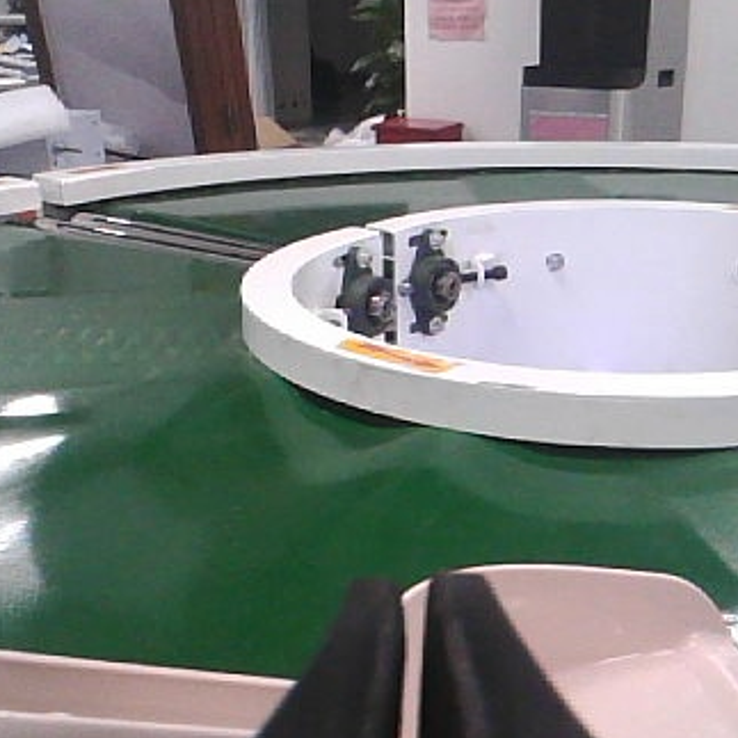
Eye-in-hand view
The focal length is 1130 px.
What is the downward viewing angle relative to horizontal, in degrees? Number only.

18

